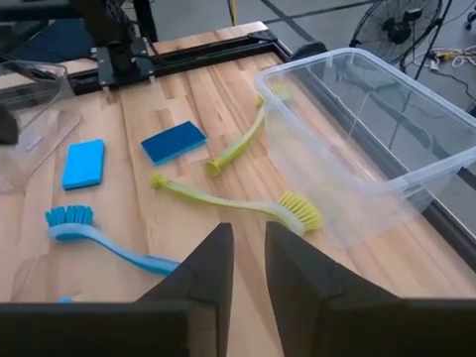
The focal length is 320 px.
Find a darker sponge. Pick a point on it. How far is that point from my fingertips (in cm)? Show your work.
Where the fingertips would meet: at (250, 235), depth ~ 10.9 cm
Darker sponge: at (173, 142), depth ~ 58.7 cm
Ahead = object depth - fingertip depth = 58.7 - 10.9 = 47.8 cm
Right of the fingertips ~ -9.5 cm
Down from the fingertips ~ -8.8 cm
Straight-line distance = sqrt(ahead**2 + right**2 + down**2) = sqrt(47.8**2 + (-9.5)**2 + (-8.8)**2) = 49.5 cm
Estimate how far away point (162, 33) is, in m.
2.819
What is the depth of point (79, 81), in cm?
73.7
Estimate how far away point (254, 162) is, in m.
0.550
